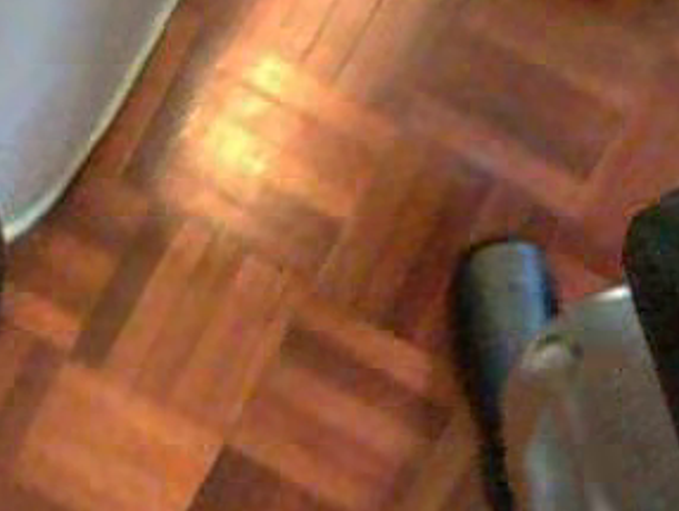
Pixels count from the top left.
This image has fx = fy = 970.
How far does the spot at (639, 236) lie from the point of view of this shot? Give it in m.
0.106 m

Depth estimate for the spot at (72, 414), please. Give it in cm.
67.4 cm

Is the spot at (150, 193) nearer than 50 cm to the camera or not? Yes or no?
No

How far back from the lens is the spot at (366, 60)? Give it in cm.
63.4 cm

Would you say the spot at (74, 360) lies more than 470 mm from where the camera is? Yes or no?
Yes

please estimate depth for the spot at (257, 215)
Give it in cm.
65.0 cm

